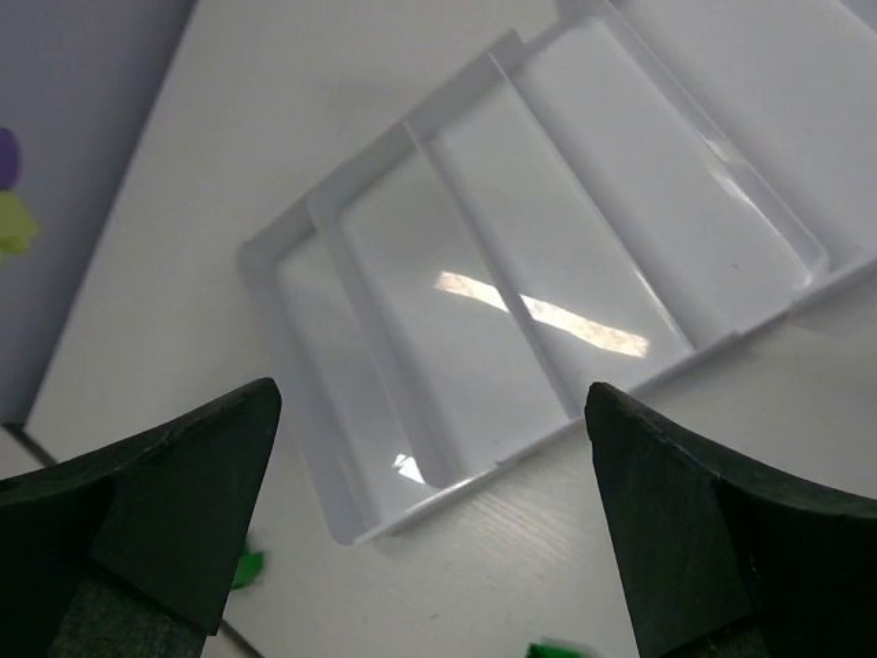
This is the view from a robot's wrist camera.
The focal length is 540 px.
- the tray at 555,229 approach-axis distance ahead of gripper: 0.207 m
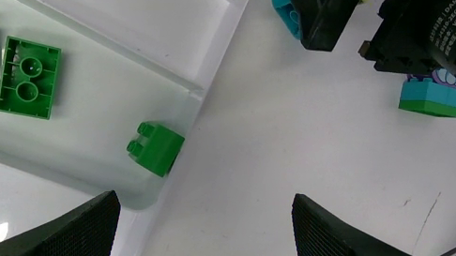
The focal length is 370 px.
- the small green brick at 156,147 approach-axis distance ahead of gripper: 0.086 m
